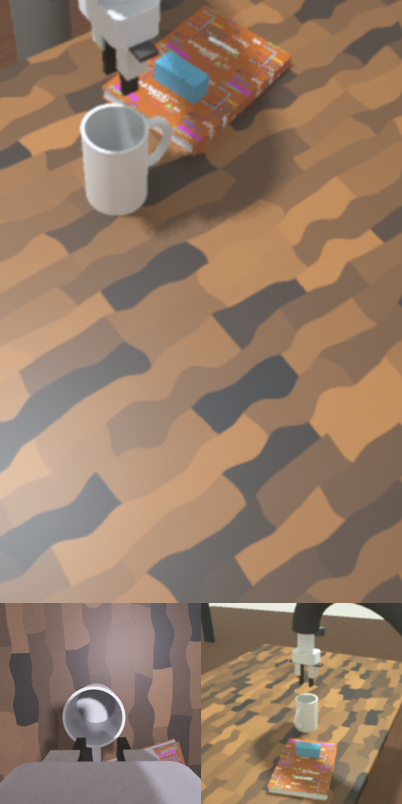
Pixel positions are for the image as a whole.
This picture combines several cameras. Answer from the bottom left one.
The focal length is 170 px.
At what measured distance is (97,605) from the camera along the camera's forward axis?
0.257m

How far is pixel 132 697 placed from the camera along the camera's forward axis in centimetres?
27.7

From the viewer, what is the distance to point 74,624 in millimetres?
261

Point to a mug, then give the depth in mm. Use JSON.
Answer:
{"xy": [94, 717], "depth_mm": 278}

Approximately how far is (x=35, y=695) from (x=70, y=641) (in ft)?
0.336

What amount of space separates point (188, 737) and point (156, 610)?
0.208 meters

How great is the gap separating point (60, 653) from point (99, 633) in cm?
6.8

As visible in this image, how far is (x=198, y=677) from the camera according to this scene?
273 millimetres

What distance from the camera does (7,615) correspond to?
0.849ft

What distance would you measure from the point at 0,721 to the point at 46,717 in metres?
0.076

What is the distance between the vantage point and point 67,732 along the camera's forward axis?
0.603 ft

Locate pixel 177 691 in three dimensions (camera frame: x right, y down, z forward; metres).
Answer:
(0.124, -0.019, 0.276)

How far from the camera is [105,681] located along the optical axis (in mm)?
274

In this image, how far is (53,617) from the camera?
260 millimetres

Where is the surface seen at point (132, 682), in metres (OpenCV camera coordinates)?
(0.051, -0.033, 0.274)

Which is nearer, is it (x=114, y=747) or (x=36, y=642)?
(x=36, y=642)
